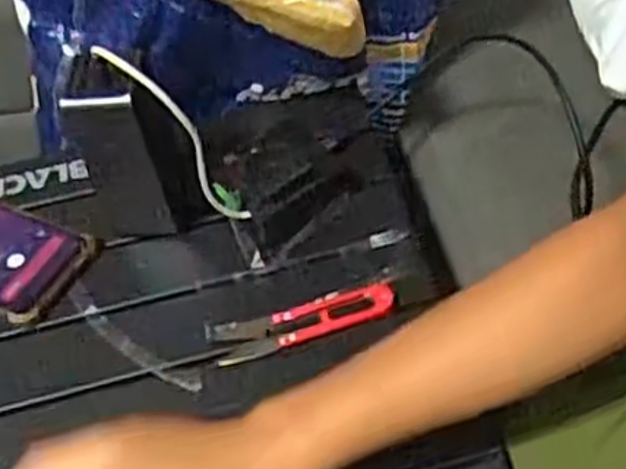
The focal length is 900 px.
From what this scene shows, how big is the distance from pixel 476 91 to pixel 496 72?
0.03 metres

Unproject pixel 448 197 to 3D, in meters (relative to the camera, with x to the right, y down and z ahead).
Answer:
(0.114, -0.031, 0.753)

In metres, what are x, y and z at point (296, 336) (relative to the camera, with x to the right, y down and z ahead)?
(-0.011, 0.066, 0.580)

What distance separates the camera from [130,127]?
69.0 centimetres

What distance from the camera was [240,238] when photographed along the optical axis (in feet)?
2.02

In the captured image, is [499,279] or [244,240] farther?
[244,240]

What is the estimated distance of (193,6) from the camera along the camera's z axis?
2.136 ft

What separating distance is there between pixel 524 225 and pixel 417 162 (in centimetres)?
10.4

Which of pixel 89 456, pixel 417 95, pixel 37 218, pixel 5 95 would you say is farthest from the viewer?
pixel 5 95

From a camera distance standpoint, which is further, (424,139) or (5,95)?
(5,95)

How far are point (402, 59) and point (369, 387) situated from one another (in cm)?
37.8

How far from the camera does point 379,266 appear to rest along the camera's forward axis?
63.0 cm

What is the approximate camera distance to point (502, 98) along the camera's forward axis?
768 millimetres

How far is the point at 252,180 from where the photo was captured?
0.62 metres

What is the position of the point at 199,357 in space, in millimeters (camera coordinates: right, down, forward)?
(-72, 78, 581)

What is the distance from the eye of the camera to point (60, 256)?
0.64m

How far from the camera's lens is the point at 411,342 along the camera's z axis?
1.503 feet

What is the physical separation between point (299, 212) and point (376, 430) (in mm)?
215

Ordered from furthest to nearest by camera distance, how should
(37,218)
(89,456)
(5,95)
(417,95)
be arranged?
(5,95)
(417,95)
(37,218)
(89,456)

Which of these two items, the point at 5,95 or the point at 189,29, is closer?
the point at 189,29

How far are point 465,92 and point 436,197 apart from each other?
0.317 ft

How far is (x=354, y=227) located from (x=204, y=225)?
4.30 inches

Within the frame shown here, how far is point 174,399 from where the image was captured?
0.57 metres
